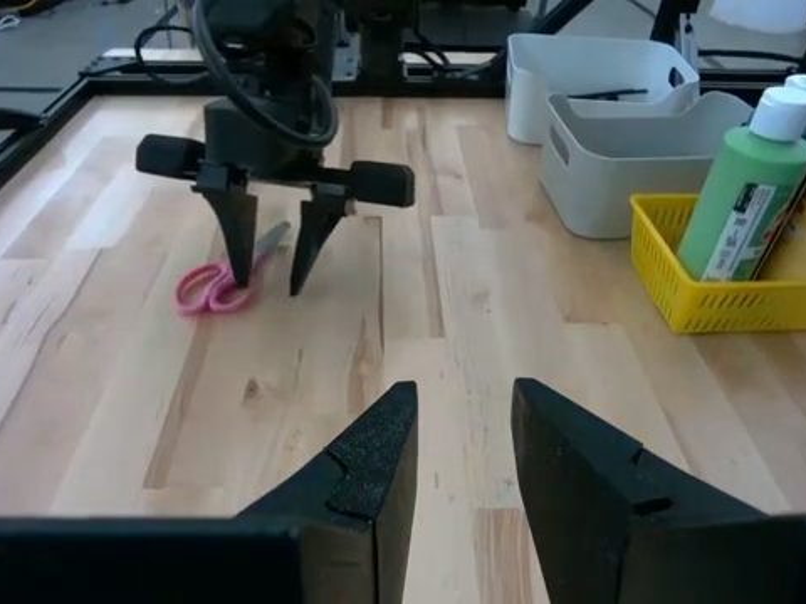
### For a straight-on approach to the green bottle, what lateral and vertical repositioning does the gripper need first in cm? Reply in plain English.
18.6 cm right and 2.5 cm up to line up with the green bottle.

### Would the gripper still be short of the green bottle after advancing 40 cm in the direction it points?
No

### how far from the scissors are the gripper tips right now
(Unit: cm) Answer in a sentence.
Distance is 34.3 cm.

